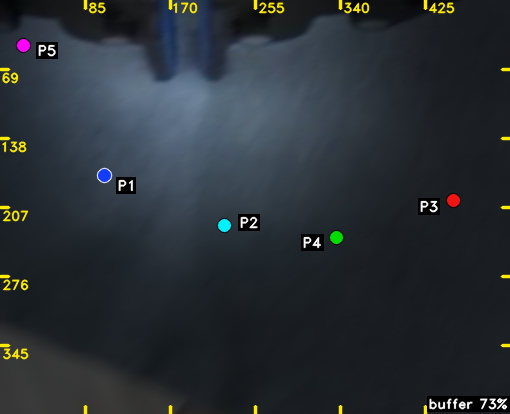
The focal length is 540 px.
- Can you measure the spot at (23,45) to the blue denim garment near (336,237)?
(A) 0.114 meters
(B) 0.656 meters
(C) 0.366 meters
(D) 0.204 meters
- (A)
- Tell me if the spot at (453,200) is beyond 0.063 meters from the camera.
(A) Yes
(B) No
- (A)
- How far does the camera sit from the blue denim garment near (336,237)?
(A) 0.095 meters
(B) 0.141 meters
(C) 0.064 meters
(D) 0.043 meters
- (B)
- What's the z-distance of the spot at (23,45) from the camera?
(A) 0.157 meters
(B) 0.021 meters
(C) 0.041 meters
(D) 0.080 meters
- (A)
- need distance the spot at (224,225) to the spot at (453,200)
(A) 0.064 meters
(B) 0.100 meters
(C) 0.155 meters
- (A)
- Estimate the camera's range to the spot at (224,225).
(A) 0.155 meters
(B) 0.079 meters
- (A)
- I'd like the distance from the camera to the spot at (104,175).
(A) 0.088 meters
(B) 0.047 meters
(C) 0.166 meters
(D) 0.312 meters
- (C)
